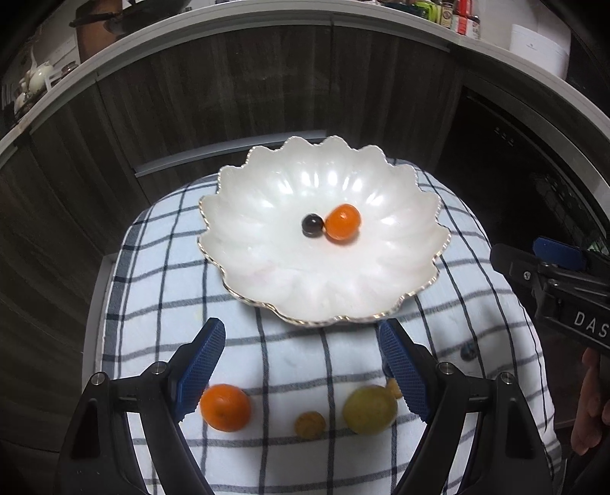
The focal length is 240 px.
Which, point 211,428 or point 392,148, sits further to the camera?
point 392,148

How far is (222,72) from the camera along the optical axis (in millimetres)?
387

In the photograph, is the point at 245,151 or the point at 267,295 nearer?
the point at 267,295

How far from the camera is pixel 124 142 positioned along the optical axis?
1.454 feet

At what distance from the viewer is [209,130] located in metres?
0.51

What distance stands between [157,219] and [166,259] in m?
0.09

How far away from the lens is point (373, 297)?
0.23 meters

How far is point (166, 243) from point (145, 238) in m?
0.05

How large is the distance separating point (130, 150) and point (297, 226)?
56.9 centimetres

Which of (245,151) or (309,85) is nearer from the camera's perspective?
(309,85)

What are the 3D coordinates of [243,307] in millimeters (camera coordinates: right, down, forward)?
(-63, 52, 243)

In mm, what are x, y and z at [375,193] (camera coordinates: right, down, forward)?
(106, -95, 318)

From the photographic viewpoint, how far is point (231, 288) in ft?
0.60

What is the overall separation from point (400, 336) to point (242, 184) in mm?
273

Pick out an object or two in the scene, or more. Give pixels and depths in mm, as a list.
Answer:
- small orange fruit (342,222): 260 mm
- checked cloth (160,266): 269 mm
- yellow-green fruit (369,409): 150 mm
- small yellow-orange fruit (311,425): 159 mm
- dark round berry (313,224): 273 mm
- larger orange fruit (226,407): 156 mm

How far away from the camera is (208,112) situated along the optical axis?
46.3cm

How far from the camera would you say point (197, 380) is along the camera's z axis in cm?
7.7

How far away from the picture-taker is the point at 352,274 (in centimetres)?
25.9
